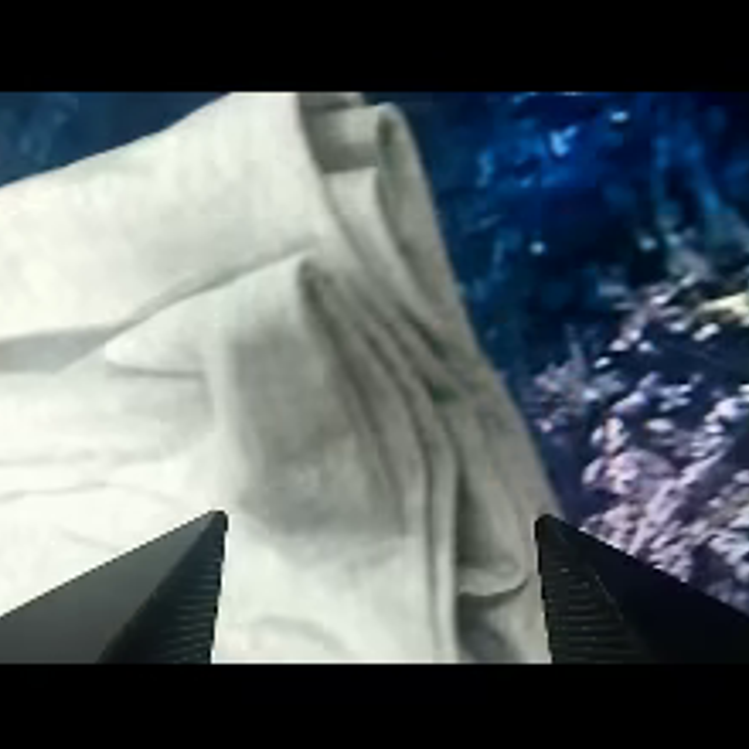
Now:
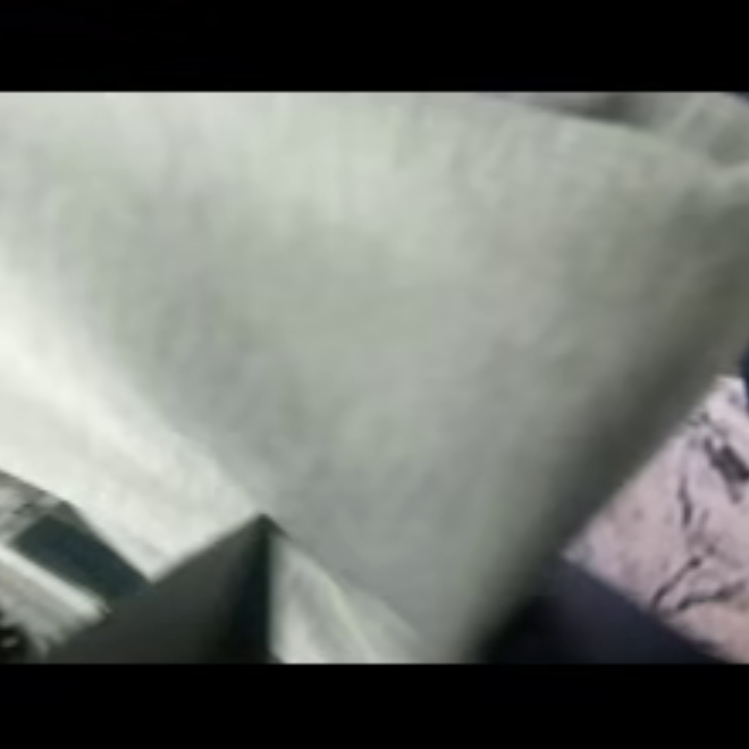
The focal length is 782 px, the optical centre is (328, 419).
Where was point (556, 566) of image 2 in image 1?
on the gripper
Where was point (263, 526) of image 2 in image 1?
on the gripper
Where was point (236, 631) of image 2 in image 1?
on the gripper
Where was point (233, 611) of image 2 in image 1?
on the gripper
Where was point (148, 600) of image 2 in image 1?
on the gripper
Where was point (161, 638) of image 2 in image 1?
on the gripper
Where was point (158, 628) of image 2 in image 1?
on the gripper
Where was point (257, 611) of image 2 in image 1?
on the gripper
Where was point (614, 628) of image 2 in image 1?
on the gripper
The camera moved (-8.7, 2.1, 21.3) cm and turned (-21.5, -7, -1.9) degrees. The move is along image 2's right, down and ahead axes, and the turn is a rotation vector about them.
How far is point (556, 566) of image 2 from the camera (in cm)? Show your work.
Same point in image 1: it moves with the camera, so can't triangulate
Estimated depth: about 13.5 cm
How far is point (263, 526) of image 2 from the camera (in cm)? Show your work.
Same point in image 1: it moves with the camera, so can't triangulate
Estimated depth: about 15.7 cm
